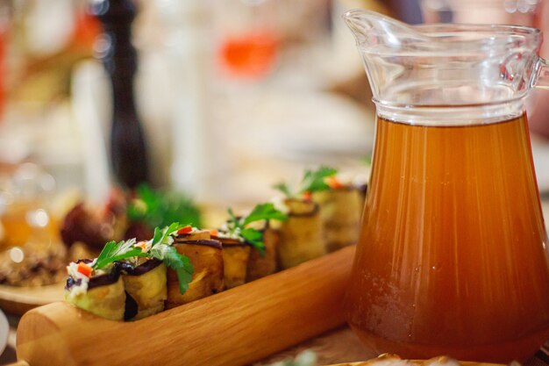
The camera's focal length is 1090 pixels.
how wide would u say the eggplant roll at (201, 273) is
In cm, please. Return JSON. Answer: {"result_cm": 3.8}
